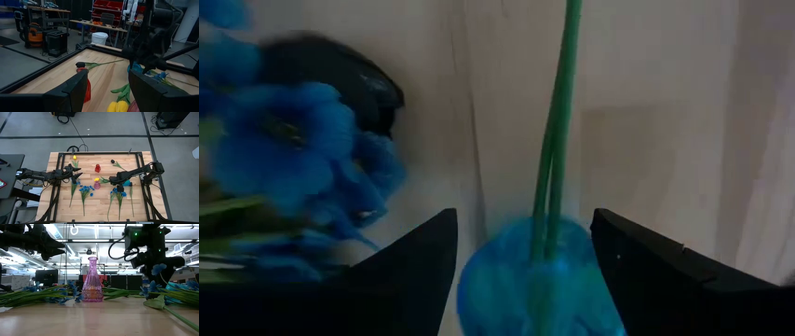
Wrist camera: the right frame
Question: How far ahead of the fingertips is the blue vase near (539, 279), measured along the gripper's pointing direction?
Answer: Roughly 0.9 cm ahead of the tips.

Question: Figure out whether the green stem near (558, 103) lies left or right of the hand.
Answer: Right.

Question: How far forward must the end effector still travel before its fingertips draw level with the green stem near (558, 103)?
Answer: 2.9 cm in the pointing direction.

